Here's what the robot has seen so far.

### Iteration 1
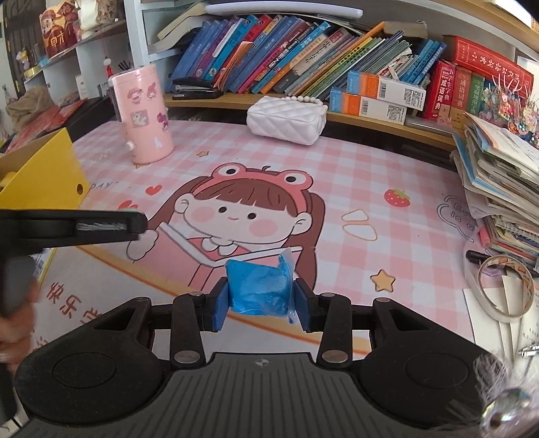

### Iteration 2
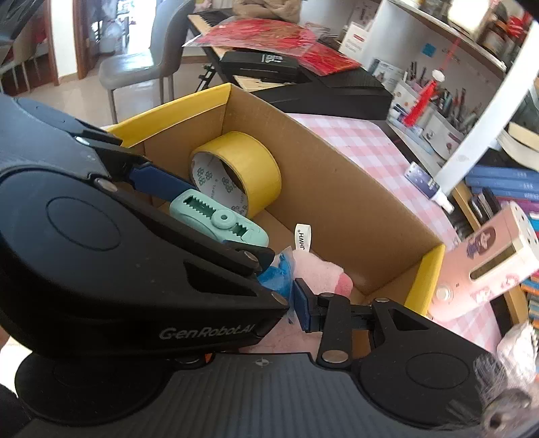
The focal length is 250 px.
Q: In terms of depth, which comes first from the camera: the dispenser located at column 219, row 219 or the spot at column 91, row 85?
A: The dispenser located at column 219, row 219
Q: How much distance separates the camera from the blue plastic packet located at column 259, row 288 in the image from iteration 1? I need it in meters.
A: 0.126 metres
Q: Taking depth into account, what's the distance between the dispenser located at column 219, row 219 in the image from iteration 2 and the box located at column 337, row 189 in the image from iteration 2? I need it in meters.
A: 0.103 metres
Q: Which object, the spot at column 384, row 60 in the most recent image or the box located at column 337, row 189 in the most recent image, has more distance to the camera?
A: The spot at column 384, row 60 in the most recent image
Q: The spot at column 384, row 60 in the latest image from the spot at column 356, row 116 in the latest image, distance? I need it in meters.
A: 0.294 metres
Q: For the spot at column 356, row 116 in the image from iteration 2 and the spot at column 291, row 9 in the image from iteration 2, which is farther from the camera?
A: The spot at column 291, row 9 in the image from iteration 2
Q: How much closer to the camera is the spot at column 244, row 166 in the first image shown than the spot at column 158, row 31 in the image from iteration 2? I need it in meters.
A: 0.607 metres
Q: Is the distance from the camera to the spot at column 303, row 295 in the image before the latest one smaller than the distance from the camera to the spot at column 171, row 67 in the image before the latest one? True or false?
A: True
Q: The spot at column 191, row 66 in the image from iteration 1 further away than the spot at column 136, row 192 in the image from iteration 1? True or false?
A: True
